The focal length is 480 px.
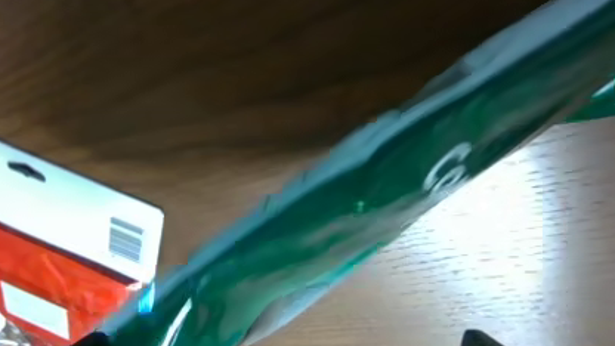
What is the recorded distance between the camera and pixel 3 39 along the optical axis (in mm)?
246

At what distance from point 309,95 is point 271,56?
24 mm

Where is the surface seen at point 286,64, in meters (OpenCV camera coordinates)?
(-0.010, -0.047, 0.211)

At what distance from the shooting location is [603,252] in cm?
22.1

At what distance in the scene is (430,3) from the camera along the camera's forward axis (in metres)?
0.182

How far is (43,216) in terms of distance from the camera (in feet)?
1.029

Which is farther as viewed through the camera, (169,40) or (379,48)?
(169,40)

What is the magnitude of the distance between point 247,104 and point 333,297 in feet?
0.435

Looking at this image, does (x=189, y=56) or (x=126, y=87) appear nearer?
(x=189, y=56)

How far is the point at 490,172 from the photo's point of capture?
21.4 centimetres

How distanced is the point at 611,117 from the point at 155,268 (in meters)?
0.269

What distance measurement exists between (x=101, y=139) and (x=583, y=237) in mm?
250

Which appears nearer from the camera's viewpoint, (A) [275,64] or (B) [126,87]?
(A) [275,64]

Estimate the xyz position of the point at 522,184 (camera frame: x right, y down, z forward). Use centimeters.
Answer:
(9.3, 0.5, 21.3)

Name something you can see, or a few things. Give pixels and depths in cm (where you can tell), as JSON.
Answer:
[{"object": "pouch", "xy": [401, 185]}, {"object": "red carded pack", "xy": [33, 259], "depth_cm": 33.7}]

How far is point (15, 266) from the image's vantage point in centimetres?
34.6

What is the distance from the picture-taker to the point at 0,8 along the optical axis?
236mm

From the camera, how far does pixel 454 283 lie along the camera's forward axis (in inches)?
10.06
